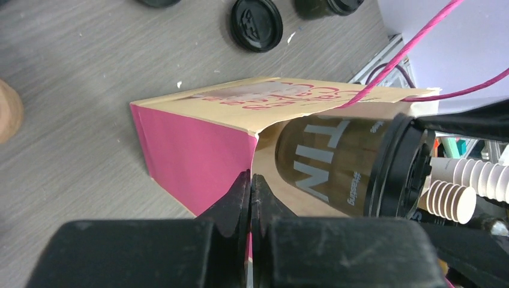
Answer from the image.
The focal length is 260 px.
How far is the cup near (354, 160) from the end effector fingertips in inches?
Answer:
2.7 in.
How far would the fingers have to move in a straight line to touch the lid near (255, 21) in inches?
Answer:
13.5 in.
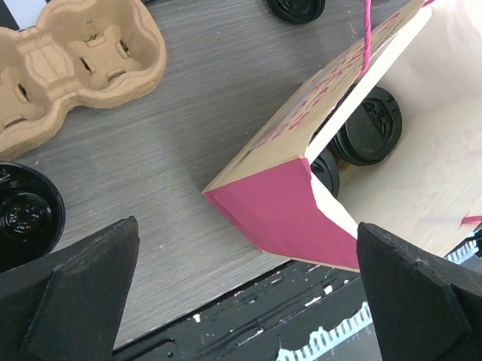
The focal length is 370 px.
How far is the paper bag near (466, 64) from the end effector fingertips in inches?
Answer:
11.0 in.
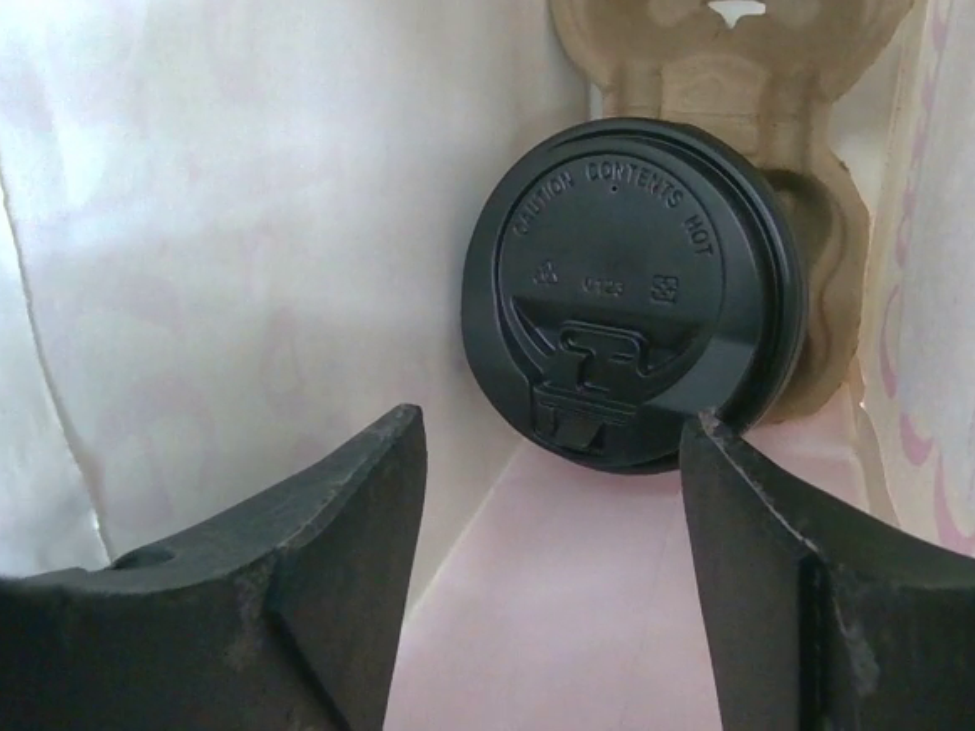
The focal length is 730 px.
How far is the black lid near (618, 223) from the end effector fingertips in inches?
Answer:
2.8 in.
